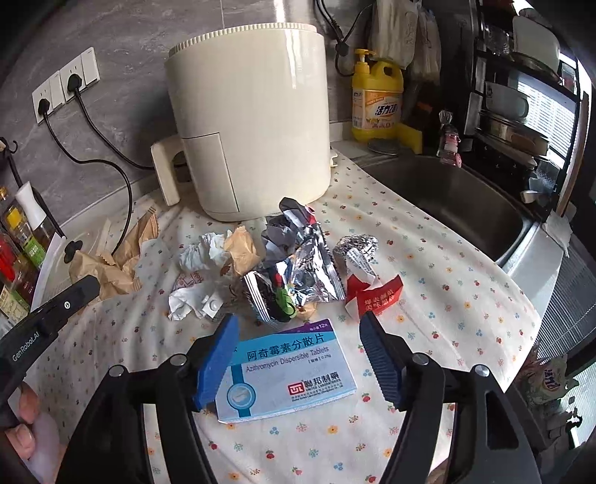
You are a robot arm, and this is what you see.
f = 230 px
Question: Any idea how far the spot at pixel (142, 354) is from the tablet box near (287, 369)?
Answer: Approximately 6.1 in.

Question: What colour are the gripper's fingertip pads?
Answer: The gripper's fingertip pads are blue.

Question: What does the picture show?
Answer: A black gripper reaches over a kitchen counter with a patterned cloth, a medicine box, crumpled wrappers and a large cream appliance beside a sink.

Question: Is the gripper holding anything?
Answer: No, its jaws are open on either side of a medicine box without clearly gripping it.

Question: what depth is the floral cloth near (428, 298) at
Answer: Approximately 8.1 in.

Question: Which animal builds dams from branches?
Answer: The beaver

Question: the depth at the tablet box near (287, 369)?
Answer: Approximately 6.0 in.

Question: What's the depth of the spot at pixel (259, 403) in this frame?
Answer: Approximately 5.3 in.

